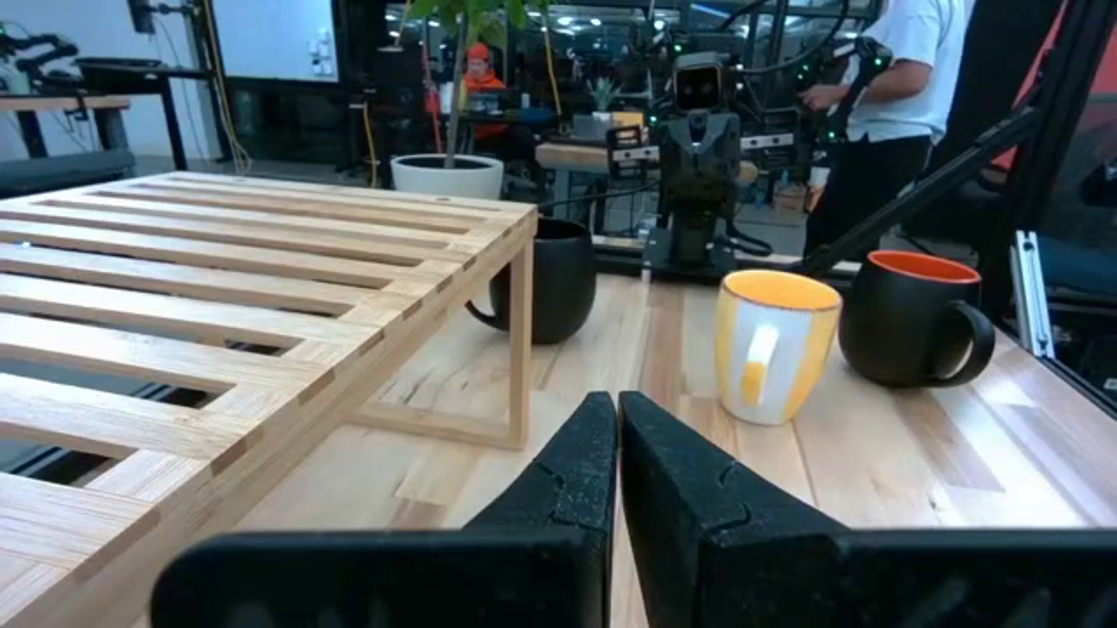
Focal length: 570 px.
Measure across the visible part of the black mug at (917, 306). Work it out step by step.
Physical span ≈ 12.8 cm
Opposite edges: (917, 253), (917, 386)
Apparent span = 386 − 253 = 133 px
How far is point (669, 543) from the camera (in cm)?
7.1
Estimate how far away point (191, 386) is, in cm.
13.9
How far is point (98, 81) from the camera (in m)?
3.22
